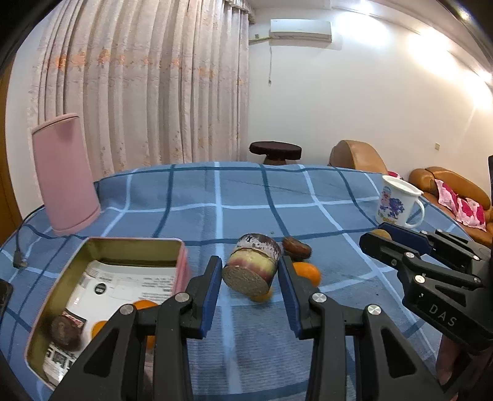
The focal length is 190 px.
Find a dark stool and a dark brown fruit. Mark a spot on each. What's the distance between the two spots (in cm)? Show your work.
Dark stool: at (275, 150), depth: about 196.4 cm
Dark brown fruit: at (296, 247), depth: about 23.1 cm
Gap across the image: about 74.9 cm
Depth gap = 196.4 - 23.1 = 173.3 cm
Total distance = sqrt(gap across the image^2 + depth gap^2) = sqrt(74.9^2 + 173.3^2) = 188.8 cm
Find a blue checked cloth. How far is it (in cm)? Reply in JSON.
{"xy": [246, 197], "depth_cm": 38.5}
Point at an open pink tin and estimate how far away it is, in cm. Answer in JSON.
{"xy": [182, 262], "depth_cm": 17.7}
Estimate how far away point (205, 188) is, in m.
0.390
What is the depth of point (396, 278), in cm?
19.9
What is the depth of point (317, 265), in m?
0.237
